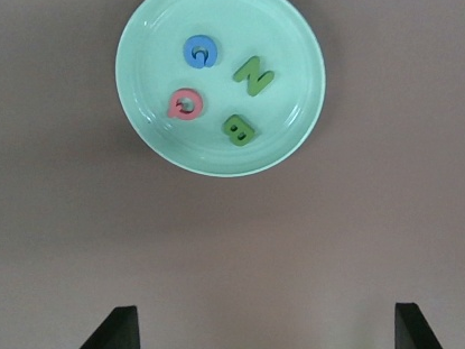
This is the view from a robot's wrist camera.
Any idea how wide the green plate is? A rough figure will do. ~0.20 m.
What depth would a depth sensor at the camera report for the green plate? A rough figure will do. ~0.42 m.
